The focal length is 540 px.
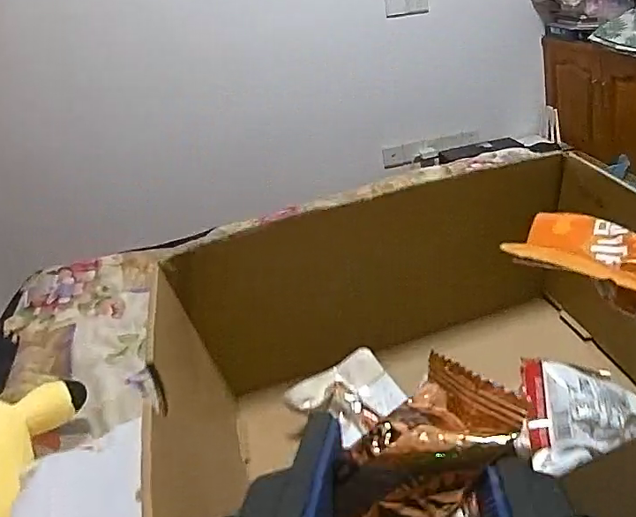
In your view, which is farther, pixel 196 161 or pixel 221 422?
pixel 196 161

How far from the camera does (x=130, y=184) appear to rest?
2007 mm

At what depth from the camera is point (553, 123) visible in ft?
7.011

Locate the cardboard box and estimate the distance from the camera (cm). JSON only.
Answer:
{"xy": [379, 251], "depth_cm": 37.9}

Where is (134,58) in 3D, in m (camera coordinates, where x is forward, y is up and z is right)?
(1.801, 0.720, -0.685)

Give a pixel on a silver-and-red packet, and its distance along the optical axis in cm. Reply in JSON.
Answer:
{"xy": [582, 410], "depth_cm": 27.9}

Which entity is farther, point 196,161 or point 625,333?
point 196,161

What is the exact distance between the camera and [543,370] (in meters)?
0.304

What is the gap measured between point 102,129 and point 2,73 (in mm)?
478

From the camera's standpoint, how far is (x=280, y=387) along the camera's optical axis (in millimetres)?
403

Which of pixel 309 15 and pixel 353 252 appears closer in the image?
pixel 353 252

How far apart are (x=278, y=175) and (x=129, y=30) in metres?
0.817

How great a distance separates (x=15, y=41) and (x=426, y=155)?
67.15 inches

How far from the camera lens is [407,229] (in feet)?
1.237

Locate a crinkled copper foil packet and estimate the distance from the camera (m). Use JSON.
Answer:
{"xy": [415, 490], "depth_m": 0.101}

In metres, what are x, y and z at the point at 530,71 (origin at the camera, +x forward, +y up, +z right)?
(2.102, 0.818, 0.884)

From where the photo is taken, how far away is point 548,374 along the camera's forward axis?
0.993ft

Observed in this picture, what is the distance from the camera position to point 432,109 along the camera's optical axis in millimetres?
2117

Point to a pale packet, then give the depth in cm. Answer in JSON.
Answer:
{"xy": [344, 379], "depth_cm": 36.2}

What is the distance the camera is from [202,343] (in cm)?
37.2

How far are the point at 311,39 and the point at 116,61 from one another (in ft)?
2.368
